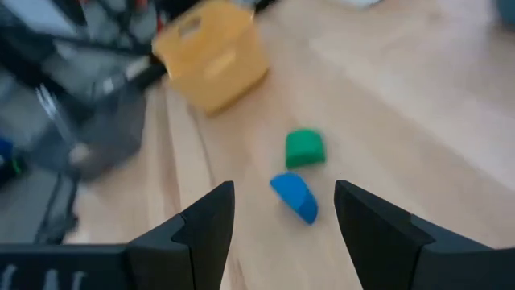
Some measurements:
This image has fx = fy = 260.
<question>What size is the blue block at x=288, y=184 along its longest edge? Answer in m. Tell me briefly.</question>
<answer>0.042 meters.</answer>
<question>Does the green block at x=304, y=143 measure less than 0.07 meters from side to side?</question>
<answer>yes</answer>
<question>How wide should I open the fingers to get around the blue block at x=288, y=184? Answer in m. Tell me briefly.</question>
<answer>That'd be about 0.020 meters.</answer>
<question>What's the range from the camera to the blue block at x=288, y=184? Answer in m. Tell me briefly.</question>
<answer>About 0.203 meters from the camera.</answer>
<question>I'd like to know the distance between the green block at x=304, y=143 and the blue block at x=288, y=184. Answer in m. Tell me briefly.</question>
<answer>Approximately 0.049 meters.</answer>
